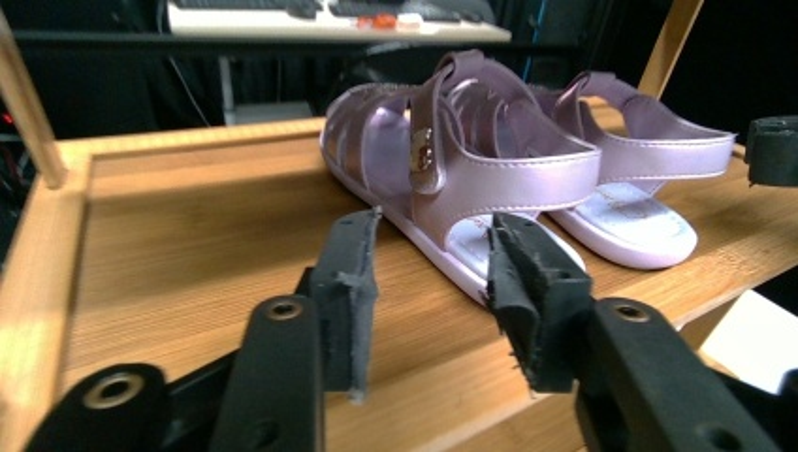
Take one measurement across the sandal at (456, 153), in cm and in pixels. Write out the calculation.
Real size ~ 8.3 cm
Endpoints: (395, 222), (520, 82)
Size in the image = sqrt((520 - 395)**2 + (222 - 82)**2) = 188 px
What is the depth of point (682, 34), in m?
0.348
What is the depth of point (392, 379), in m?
0.127
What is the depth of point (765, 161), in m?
0.191
